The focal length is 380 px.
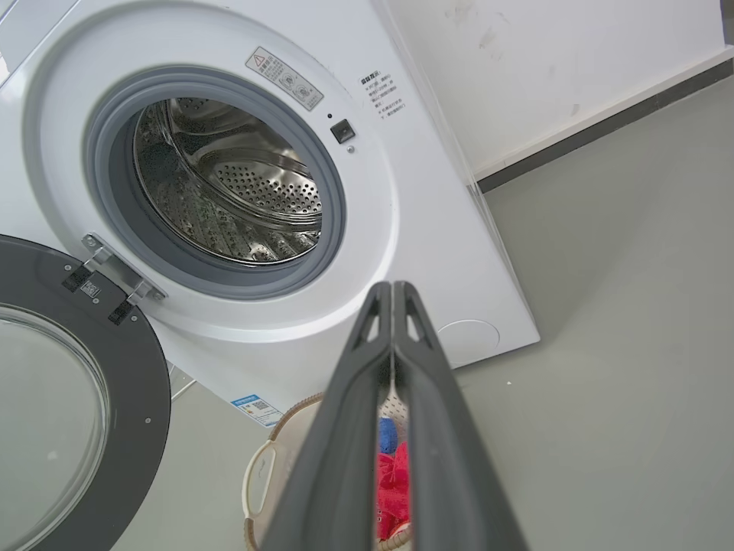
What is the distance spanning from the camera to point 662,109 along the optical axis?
898 millimetres

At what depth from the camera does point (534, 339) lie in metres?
0.62

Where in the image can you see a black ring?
[15,367]

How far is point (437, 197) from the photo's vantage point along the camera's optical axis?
0.46m

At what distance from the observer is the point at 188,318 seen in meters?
0.66

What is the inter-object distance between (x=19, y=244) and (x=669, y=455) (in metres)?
0.86

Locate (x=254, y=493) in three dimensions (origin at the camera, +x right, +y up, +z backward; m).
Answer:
(-0.170, -0.328, -0.573)

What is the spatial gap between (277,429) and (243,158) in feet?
1.92

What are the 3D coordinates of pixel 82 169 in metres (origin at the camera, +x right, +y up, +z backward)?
(-0.371, 0.138, -0.500)

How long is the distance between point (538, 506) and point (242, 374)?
1.746ft

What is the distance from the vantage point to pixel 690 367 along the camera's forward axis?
19.43 inches

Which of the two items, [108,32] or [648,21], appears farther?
[648,21]

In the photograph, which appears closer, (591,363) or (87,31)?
(87,31)

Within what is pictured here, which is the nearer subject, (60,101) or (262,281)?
(60,101)

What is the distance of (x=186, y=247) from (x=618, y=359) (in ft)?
2.33

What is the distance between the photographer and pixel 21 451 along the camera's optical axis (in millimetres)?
456

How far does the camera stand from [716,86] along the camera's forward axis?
847mm

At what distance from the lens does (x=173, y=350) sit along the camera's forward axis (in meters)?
0.69
